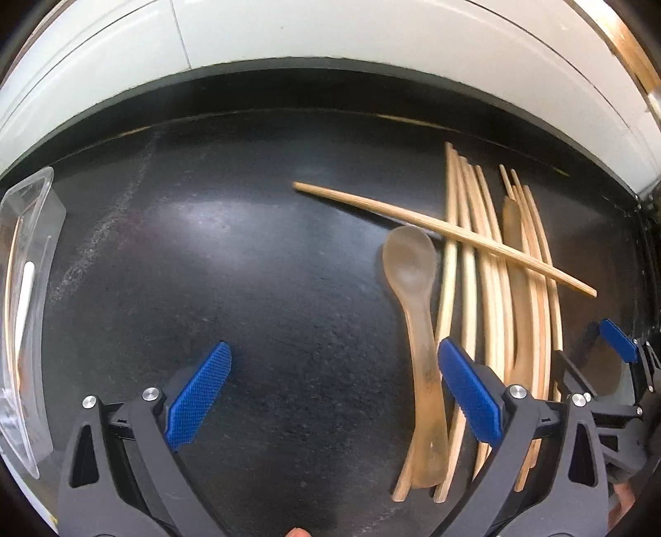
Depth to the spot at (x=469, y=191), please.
About 16.6 centimetres.
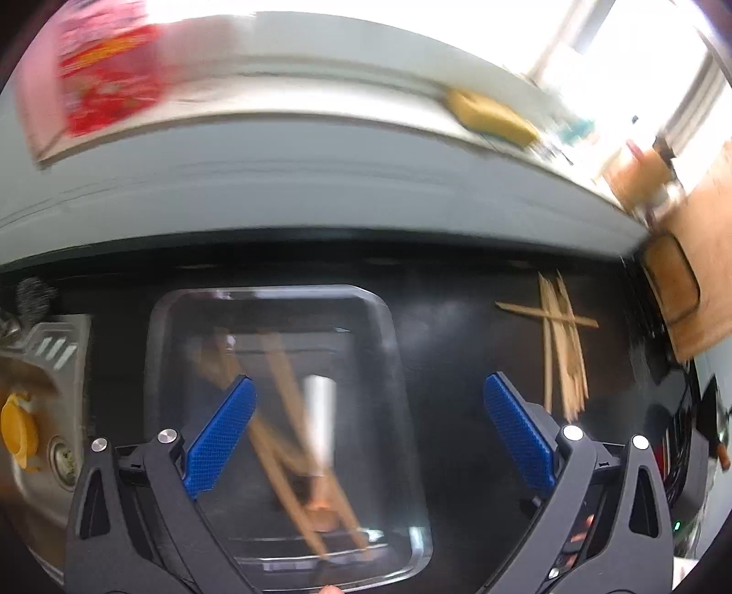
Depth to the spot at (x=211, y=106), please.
About 15.7 centimetres.
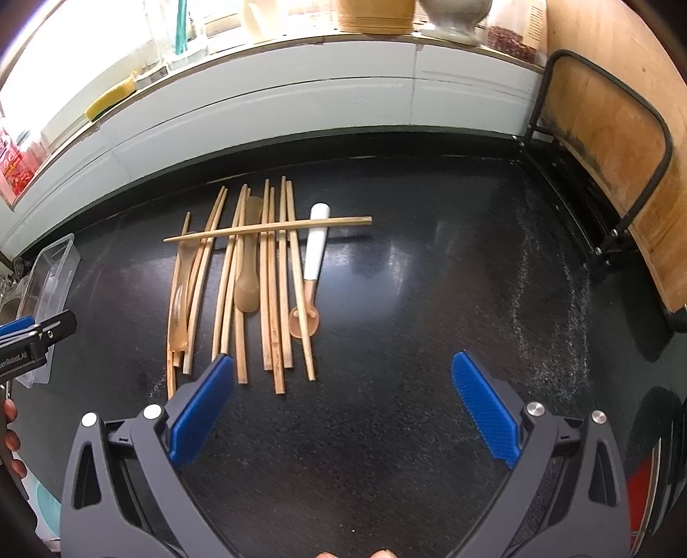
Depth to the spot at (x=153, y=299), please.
About 24.6 centimetres.
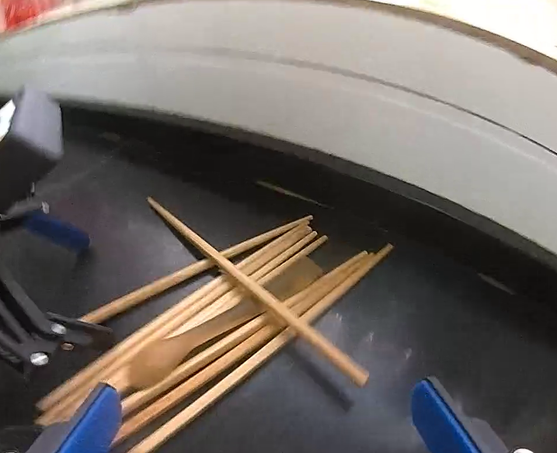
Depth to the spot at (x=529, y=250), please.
About 27.2 centimetres.
